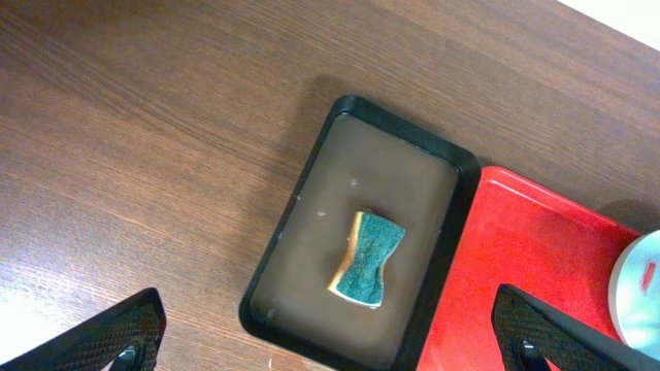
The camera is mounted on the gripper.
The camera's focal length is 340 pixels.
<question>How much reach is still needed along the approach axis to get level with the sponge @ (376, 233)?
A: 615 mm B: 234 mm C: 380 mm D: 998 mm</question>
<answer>B</answer>
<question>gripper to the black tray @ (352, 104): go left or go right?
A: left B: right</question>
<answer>B</answer>
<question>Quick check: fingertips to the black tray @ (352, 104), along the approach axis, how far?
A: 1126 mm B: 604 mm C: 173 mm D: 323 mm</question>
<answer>D</answer>
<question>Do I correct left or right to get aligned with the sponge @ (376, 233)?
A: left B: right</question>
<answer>B</answer>
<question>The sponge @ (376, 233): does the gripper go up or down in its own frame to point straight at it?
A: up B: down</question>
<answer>B</answer>
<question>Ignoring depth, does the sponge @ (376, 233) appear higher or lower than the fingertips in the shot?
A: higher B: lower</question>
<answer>A</answer>
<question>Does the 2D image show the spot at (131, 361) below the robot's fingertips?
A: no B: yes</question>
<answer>B</answer>
